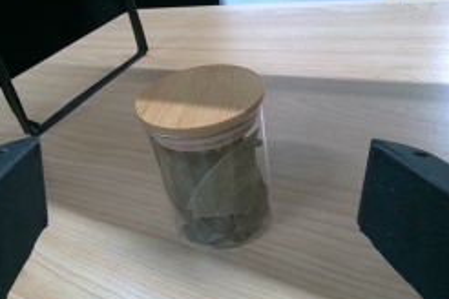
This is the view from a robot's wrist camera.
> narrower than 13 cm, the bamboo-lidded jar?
Yes.
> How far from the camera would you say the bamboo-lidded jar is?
19.3 cm.
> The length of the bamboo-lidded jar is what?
10.1 cm.
